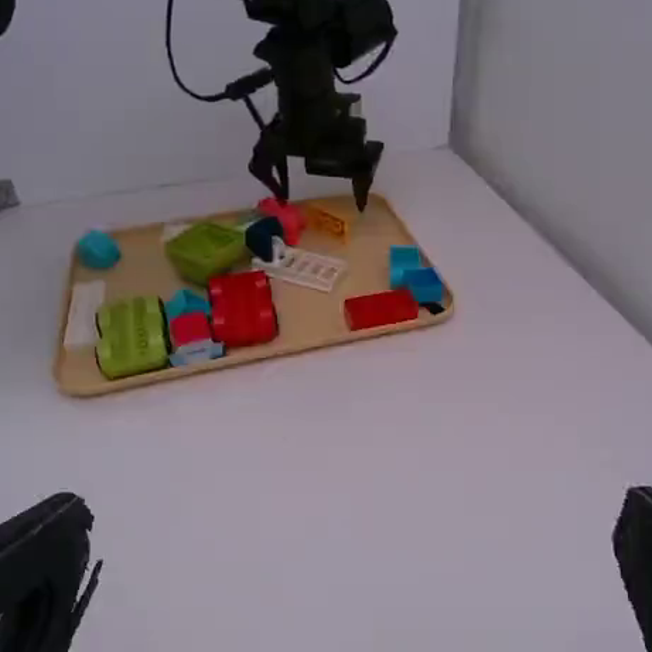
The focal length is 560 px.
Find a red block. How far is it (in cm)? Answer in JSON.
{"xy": [383, 309], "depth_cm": 52.6}
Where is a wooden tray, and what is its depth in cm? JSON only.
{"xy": [311, 316], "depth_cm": 54.3}
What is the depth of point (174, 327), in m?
0.50
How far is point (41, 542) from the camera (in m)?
0.08
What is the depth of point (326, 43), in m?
0.50
